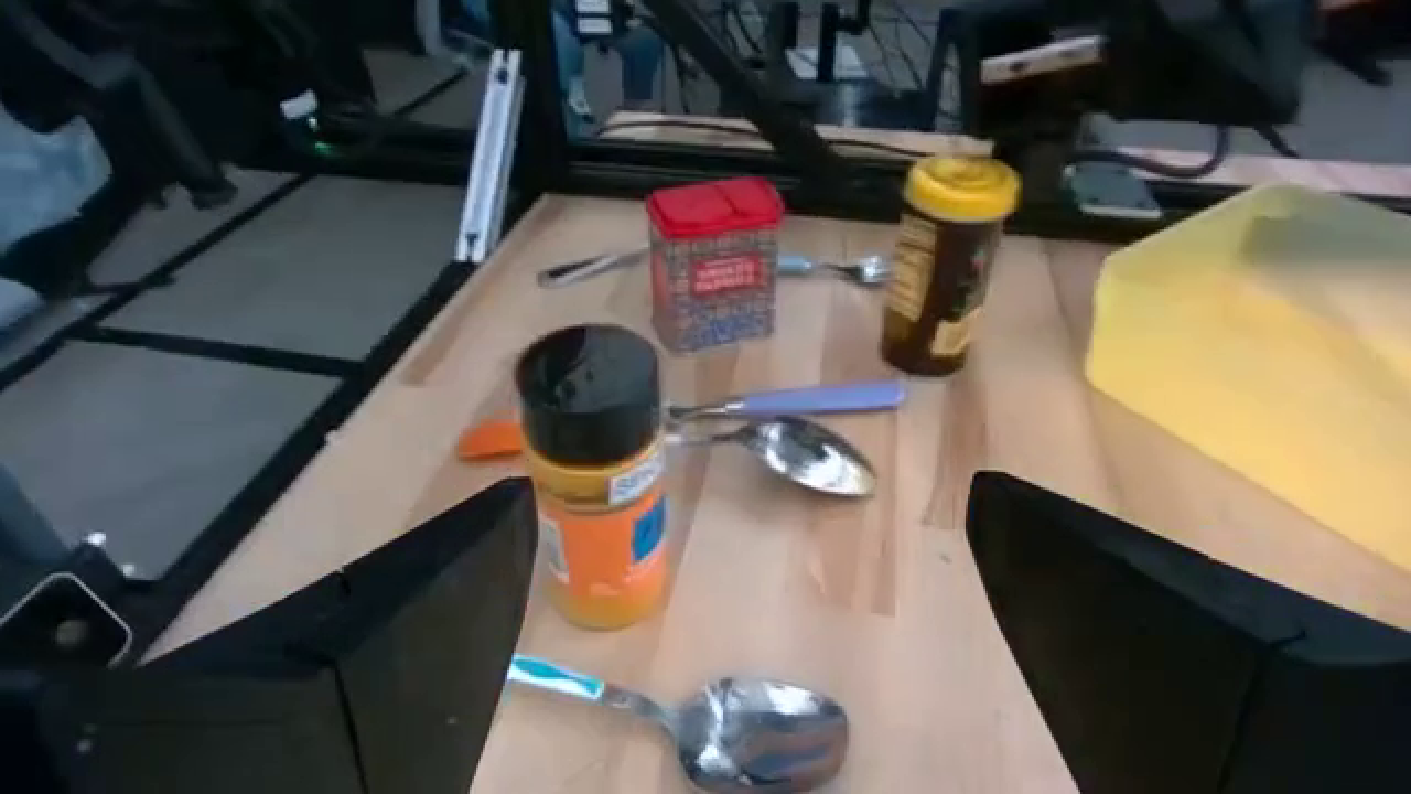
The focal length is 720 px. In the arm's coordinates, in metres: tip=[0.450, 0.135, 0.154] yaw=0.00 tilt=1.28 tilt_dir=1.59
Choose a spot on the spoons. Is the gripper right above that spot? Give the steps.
Spoons: pixel (759, 728)
Spot straight below the gripper: below the image
Error right in the image ≈ -0.001 m
Error up in the image ≈ 0.041 m
Image right, in the arm's axes = (cos(yaw), sin(yaw)) = (cos(0.00), sin(0.00)) = (1.000, 0.000)
Image up, in the arm's axes = (-sin(yaw), cos(yaw)) = (0.000, 1.000)
Move = error right × image right + error up × image up = -0.001 × (1.000, 0.000) + 0.041 × (0.000, 1.000) = (-0.001, 0.041) m
Goal = tip + move = (0.450, 0.135) + (-0.001, 0.041) = (0.449, 0.176) m
Distance to move = √((-0.001)² + 0.041²) = 0.041 m
Lined up (within 0.02 m)? 0.041 ≥ 0.02, so no
